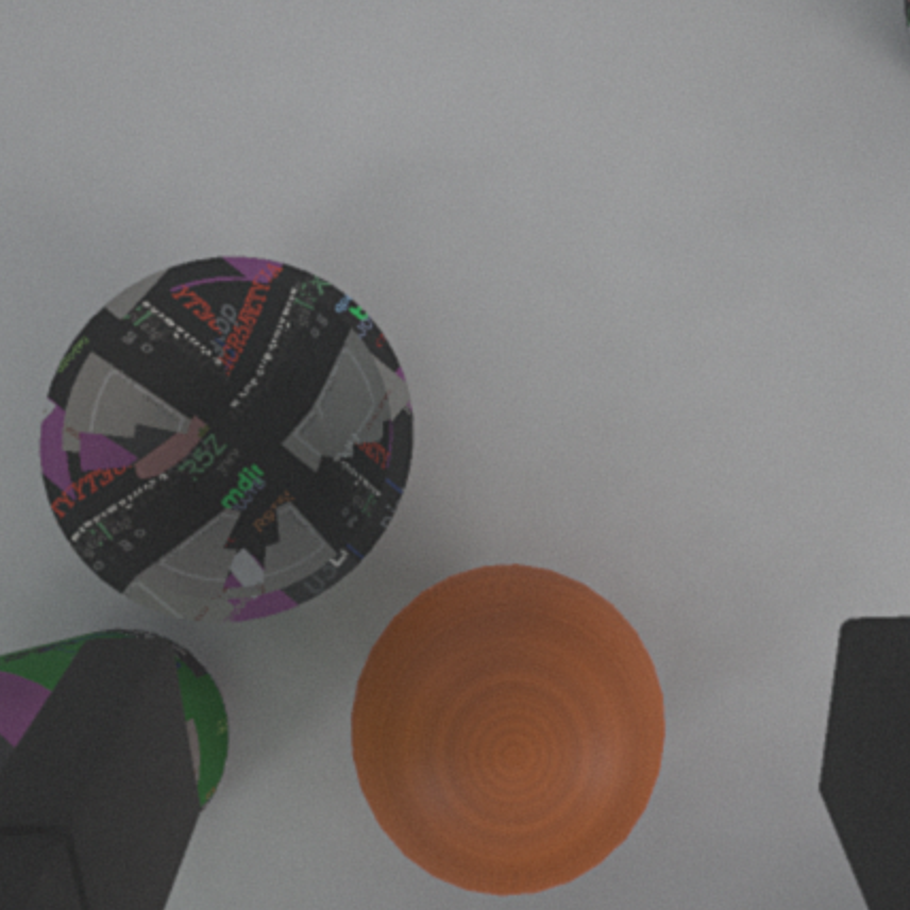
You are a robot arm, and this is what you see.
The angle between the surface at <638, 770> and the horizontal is 51°.
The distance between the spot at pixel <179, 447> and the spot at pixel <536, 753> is 5 inches.
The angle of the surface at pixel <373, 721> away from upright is 34°.
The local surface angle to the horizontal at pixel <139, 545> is 52°.
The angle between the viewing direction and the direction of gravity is 5°.
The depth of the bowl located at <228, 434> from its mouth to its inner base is 1 inch.
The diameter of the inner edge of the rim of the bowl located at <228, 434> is 3 inches.
